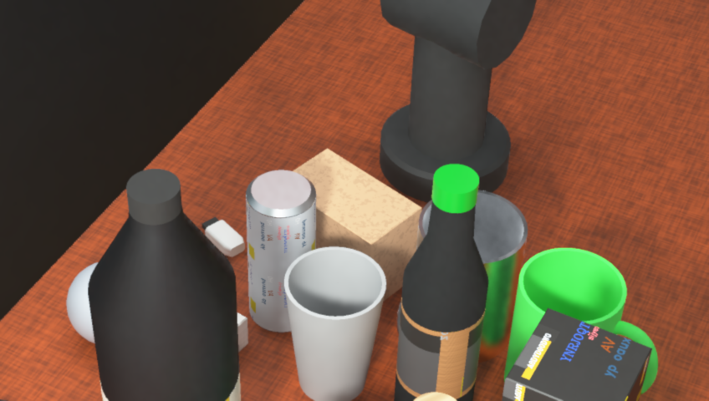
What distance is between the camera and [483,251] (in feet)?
3.668

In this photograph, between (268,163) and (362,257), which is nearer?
(362,257)

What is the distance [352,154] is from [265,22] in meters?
0.723

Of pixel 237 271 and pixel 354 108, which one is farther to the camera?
pixel 354 108

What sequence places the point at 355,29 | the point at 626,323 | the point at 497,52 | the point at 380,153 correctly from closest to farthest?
the point at 626,323
the point at 497,52
the point at 380,153
the point at 355,29

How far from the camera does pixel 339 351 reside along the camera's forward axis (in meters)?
1.010

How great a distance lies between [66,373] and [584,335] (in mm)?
430

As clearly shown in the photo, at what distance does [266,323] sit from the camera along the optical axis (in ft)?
3.627

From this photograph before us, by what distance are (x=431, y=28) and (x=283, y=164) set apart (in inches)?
8.56

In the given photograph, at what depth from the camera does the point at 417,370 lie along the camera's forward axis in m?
0.998

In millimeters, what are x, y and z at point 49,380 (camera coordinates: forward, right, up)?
(1070, -236, -139)

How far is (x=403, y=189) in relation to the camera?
1236 mm

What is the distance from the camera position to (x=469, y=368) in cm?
100.2

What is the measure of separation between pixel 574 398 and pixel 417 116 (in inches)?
17.55

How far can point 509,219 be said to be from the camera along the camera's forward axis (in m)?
1.078

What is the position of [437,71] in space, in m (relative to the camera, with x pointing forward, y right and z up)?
(1.167, 0.070, 0.109)

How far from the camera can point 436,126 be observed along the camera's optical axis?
1205 mm

